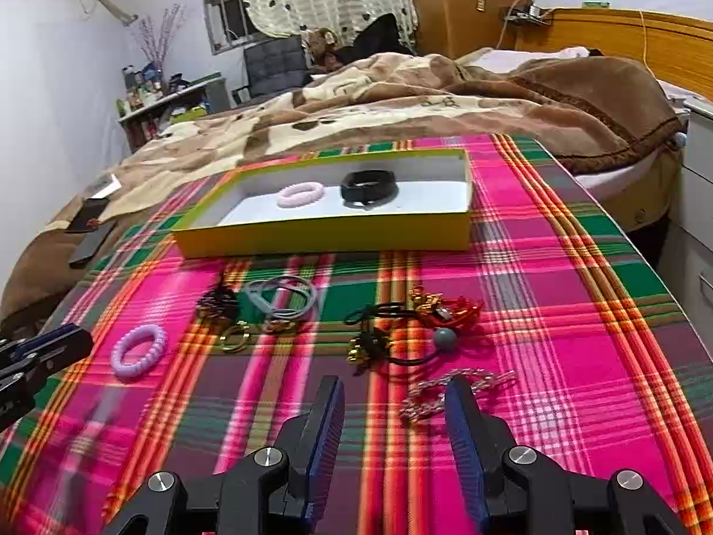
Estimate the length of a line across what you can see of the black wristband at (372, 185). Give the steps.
Physical size ~ 5.5 cm
Opposite edges: (341, 191), (395, 182)
Apparent size = sqrt((395 - 341)**2 + (191 - 182)**2) = 55 px
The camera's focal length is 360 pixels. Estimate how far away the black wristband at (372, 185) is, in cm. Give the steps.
Distance = focal length * physical size / apparent size = 360 * 5.5 / 55 = 36.0 cm
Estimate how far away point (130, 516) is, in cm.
5.1
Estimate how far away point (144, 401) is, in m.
0.191
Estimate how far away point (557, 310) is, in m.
0.212
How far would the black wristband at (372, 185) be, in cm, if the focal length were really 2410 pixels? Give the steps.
Distance = focal length * physical size / apparent size = 2410 * 5.5 / 55 = 241.0 cm
